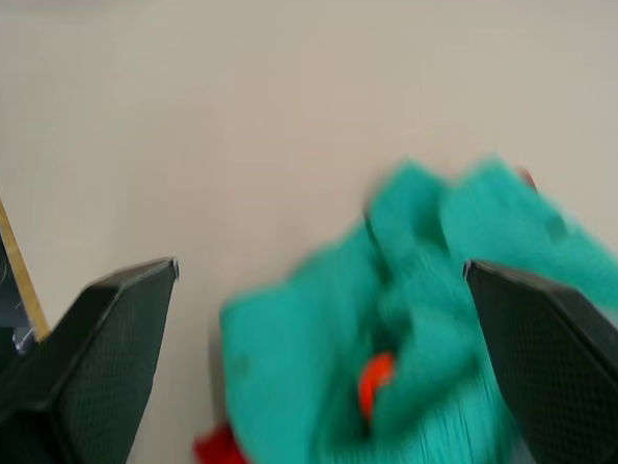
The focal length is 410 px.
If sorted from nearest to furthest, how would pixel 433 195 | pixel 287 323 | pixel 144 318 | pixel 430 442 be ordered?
pixel 144 318 → pixel 430 442 → pixel 287 323 → pixel 433 195

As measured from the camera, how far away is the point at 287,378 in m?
0.149

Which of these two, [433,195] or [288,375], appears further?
[433,195]

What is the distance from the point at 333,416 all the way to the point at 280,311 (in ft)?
0.144

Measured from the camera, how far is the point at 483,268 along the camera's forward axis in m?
0.097

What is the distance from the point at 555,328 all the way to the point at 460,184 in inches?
6.08

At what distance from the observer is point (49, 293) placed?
0.188 m

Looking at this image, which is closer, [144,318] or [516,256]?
[144,318]

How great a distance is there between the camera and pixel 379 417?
0.429 ft

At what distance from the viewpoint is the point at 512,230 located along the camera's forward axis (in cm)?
20.5

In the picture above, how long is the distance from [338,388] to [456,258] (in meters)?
0.082

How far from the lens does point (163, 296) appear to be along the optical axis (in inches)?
3.79

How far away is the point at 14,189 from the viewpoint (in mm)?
222

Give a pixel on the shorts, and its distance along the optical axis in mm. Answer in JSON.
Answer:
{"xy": [426, 298], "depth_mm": 168}

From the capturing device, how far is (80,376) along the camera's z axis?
57mm

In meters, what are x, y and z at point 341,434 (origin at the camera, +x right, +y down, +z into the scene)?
(0.011, 0.067, 0.137)

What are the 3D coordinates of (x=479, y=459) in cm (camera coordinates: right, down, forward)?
(4.8, 6.5, 11.7)

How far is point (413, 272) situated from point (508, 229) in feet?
0.206
